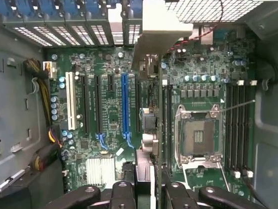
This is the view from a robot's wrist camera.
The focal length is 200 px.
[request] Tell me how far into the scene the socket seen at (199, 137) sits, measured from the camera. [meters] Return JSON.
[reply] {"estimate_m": 0.318}
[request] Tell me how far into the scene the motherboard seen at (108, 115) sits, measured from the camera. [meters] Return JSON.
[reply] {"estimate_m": 0.309}
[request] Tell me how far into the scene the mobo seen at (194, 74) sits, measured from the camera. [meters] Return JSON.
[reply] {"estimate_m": 0.313}
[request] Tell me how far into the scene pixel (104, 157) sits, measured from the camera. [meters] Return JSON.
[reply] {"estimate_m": 0.309}
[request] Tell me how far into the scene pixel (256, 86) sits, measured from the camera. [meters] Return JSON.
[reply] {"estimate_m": 0.318}
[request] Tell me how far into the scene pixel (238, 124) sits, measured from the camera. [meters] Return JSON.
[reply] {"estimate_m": 0.319}
